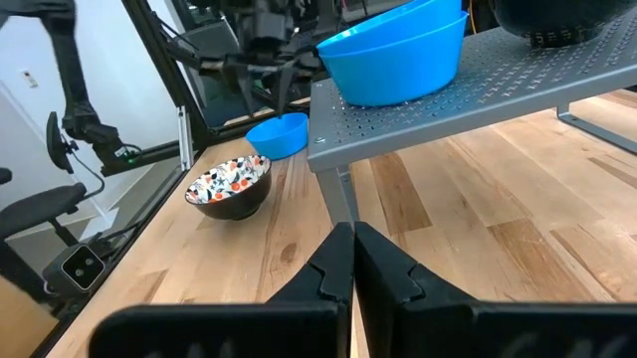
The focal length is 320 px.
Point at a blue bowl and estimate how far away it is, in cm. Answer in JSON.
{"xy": [385, 75], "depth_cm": 23.2}
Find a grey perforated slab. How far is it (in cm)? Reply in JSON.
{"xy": [516, 80], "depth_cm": 22.9}
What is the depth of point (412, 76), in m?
0.233
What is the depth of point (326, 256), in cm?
7.8
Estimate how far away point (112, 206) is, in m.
2.300
